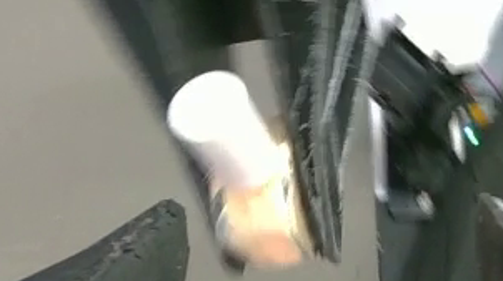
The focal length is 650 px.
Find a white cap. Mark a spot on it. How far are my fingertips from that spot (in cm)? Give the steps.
Where the fingertips would meet: at (327, 214), depth ≈ 14.9 cm
White cap: at (212, 117), depth ≈ 15.4 cm
Forward = object depth - fingertip depth = 15.4 - 14.9 = 0.5 cm
Right of the fingertips ≈ -2.7 cm
Down from the fingertips ≈ -2.2 cm
Straight-line distance = √(forward² + right² + down²) = √(0.5² + (-2.7)² + (-2.2)²) = 3.5 cm
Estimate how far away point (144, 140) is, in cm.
66.5
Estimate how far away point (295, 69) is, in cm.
16.9
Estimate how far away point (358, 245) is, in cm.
61.0
